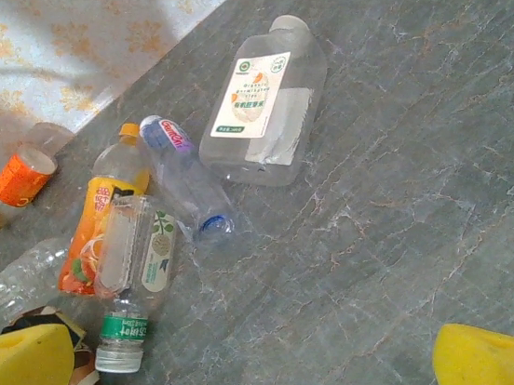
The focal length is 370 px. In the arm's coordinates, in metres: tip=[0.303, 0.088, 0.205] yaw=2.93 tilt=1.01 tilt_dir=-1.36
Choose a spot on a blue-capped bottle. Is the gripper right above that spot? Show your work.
Blue-capped bottle: pixel (183, 183)
Spot straight below the gripper: (409, 358)
Offset right in the picture: about -0.161 m
Offset up in the picture: about 0.151 m
Picture right, in the arm's axes = (cos(yaw), sin(yaw)) = (cos(2.93), sin(2.93)) = (-0.978, 0.210)
Picture up, in the arm's axes = (-sin(yaw), cos(yaw)) = (-0.210, -0.978)
Move = offset right * picture right + offset up * picture up = -0.161 * (-0.978, 0.210) + 0.151 * (-0.210, -0.978) = (0.126, -0.181) m
Goal = tip + move = (0.303, 0.088) + (0.126, -0.181) = (0.429, -0.093) m
Length of the move = sqrt(0.126^2 + (-0.181)^2) = 0.221 m
Lined up (within 0.02 m)? 0.221 >= 0.02, so no
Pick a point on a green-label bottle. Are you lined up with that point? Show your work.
Green-label bottle: pixel (124, 328)
Spot straight below the gripper: (409, 358)
Offset right in the picture: about -0.230 m
Offset up in the picture: about 0.026 m
Picture right, in the arm's axes = (cos(yaw), sin(yaw)) = (cos(2.93), sin(2.93)) = (-0.978, 0.210)
Picture up, in the arm's axes = (-sin(yaw), cos(yaw)) = (-0.210, -0.978)
Move = offset right * picture right + offset up * picture up = -0.230 * (-0.978, 0.210) + 0.026 * (-0.210, -0.978) = (0.219, -0.074) m
Goal = tip + move = (0.303, 0.088) + (0.219, -0.074) = (0.522, 0.014) m
Length of the move = sqrt(0.219^2 + (-0.074)^2) = 0.231 m
Lined up (within 0.02 m)? 0.231 >= 0.02, so no
